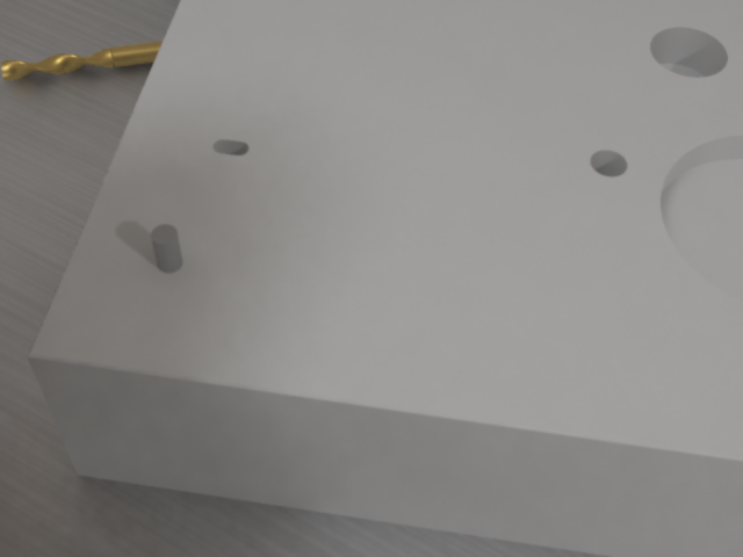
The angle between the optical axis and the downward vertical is 38 degrees.
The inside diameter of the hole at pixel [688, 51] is 2 centimeters.
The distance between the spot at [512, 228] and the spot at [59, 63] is 17 centimeters.
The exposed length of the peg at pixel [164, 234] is 1 centimeter.
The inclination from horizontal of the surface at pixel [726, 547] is 90 degrees.
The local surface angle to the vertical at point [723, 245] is 90 degrees.
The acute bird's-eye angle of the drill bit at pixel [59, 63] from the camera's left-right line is 14 degrees.
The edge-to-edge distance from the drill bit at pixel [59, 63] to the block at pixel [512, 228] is 1 centimeter.
